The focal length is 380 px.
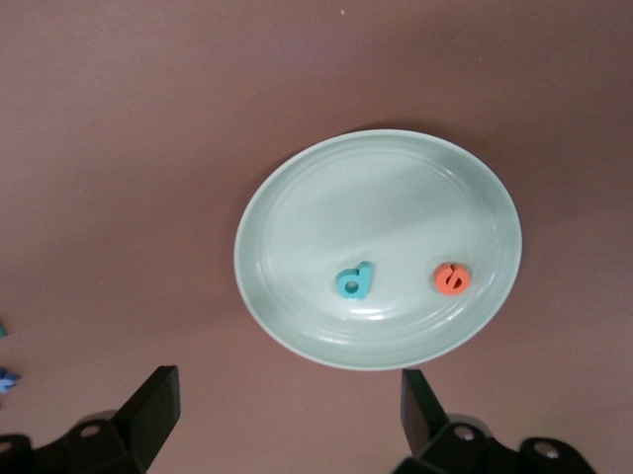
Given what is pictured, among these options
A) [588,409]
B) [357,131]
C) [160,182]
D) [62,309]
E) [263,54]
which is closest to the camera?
[263,54]

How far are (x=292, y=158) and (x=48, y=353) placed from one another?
1.039 ft

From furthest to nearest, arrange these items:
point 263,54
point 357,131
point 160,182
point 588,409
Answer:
point 588,409 → point 160,182 → point 357,131 → point 263,54

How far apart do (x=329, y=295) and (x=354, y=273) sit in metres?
0.031

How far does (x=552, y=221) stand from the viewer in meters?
0.272

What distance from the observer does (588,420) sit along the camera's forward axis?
14.72 inches

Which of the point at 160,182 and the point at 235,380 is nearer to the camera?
the point at 160,182

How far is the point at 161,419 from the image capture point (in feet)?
0.432

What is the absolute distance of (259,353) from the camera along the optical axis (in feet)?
1.149

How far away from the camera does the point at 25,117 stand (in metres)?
0.249

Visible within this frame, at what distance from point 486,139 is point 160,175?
0.722ft

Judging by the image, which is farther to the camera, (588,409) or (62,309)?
(588,409)

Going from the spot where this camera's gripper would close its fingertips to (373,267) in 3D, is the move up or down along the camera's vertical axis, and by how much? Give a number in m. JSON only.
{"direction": "up", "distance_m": 0.038}

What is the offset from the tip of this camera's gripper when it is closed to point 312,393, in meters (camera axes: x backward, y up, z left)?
(-0.211, -0.093, -0.004)

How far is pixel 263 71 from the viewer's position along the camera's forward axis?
23.0 centimetres

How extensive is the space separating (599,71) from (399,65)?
0.117 metres

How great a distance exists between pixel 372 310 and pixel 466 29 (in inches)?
8.14

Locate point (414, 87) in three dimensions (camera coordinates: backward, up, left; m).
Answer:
(-0.231, 0.092, -0.058)

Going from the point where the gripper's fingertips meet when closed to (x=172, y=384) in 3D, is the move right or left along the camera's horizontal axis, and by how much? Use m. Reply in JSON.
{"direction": "left", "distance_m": 0.044}

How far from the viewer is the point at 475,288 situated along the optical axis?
29.0 cm

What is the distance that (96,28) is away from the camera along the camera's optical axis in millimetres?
222

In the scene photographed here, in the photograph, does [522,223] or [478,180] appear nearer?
[478,180]

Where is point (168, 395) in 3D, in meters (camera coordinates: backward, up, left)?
(-0.139, -0.058, 0.055)

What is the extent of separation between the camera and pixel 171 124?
0.816 ft

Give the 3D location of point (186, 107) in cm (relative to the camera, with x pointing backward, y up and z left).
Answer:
(-24.2, 8.4, 8.4)

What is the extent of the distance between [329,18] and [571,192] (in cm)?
19.6

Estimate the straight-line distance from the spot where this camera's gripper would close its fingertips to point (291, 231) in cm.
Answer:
13.3
